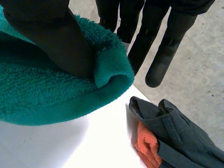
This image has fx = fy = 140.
The distance of the orange cloth at pixel (148, 147) from the dark garment at pixel (178, 133) is about 6.3 cm.
The orange cloth at pixel (148, 147) sits 26.4 cm from the camera.
The image puts the dark garment at pixel (178, 133) at a depth of 23.8 cm.
From the camera's viewpoint, the closer of the spot at pixel (154, 150) and the spot at pixel (166, 87) is the spot at pixel (154, 150).
In camera coordinates, the spot at pixel (195, 146) has a depth of 23.7 cm.
Measured from the camera, the spot at pixel (178, 63) is 58.3 cm away.
Taking depth into account, the spot at pixel (166, 87) and the spot at pixel (140, 17) are 32.6 cm apart.
